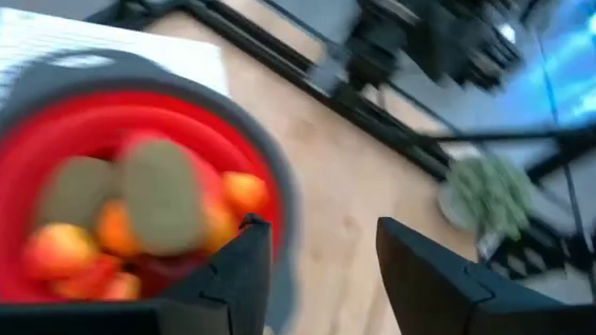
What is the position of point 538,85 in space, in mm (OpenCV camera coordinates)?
(2520, -856, 3592)

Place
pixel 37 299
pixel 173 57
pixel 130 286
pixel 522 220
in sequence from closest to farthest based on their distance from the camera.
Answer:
pixel 37 299, pixel 130 286, pixel 173 57, pixel 522 220

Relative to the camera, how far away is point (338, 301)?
46.2 centimetres

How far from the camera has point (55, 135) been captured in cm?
23.0

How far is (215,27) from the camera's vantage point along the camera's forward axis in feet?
2.13

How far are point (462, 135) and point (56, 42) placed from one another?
2.048 feet

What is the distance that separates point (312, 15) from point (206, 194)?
250.4 centimetres

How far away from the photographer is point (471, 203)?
22.29 inches

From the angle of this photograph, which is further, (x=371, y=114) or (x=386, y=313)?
(x=371, y=114)

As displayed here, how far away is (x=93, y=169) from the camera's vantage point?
0.753 ft

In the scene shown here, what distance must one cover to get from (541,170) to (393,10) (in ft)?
1.42

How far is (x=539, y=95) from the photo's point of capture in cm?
346.1

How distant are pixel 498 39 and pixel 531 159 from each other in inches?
12.94

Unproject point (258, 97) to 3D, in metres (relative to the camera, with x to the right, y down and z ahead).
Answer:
(-0.071, -0.125, 0.610)

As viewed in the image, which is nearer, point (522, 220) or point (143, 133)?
point (143, 133)

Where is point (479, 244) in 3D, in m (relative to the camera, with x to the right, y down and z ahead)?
(0.343, 0.146, 0.646)

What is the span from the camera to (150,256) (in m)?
0.22

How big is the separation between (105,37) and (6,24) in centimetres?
8.3

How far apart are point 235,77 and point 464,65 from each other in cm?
37.5

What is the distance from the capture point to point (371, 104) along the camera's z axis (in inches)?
27.72

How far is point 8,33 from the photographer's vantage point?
1.027 ft

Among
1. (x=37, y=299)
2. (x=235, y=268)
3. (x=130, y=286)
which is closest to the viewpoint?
(x=235, y=268)
